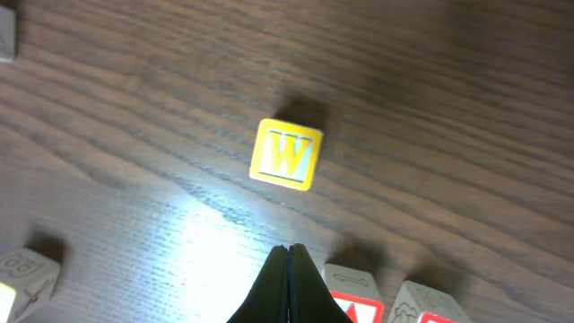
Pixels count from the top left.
Check whether the distance from the camera to the point at (x=81, y=168) exceeds 13 cm. (Y/N)
Y
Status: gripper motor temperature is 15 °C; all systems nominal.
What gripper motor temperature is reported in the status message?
15 °C
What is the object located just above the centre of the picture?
It is a yellow block with a pale letter W on its face.
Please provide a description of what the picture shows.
The picture shows several small blocks, one of them yellow with a letter W, scattered on a dark wood-grain surface, with the tips of a black gripper at the bottom edge.
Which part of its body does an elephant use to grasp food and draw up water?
An elephant uses its trunk to grasp food and draw up water.
What's the distance from my viewpoint to the block seen at (x=353, y=296), in centimetres? Round it.
The depth is 15 cm.
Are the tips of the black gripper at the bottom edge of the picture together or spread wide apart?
Close together
How far back from the lens is the point at (x=117, y=119), in centimetres? Round it.
It's about 18 cm away.
What's the distance from my viewpoint to the point at (x=247, y=263), in centimetres? Round it.
18 cm or so.
